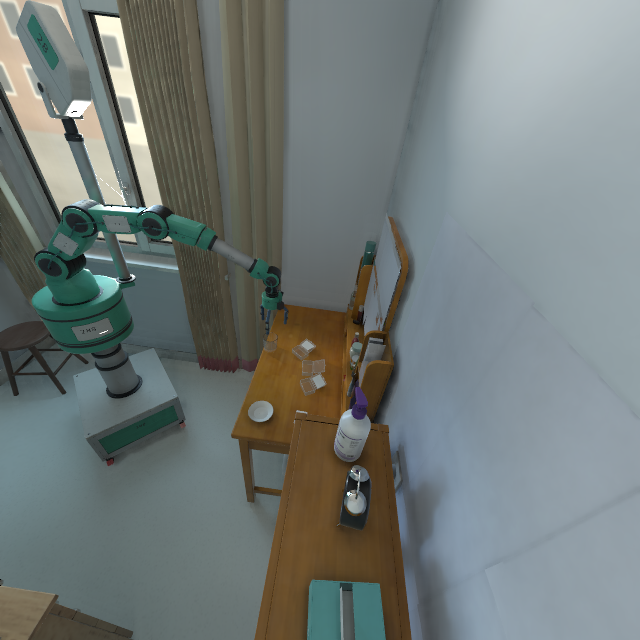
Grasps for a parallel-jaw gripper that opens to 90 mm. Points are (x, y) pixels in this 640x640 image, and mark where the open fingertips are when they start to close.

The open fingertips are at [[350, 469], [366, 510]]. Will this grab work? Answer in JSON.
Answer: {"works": false, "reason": "slips"}

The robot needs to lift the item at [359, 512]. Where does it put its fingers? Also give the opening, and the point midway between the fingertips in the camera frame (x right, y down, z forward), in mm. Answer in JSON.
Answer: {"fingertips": [[339, 481], [377, 496]], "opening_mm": 74, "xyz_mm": [74, 326, 534]}

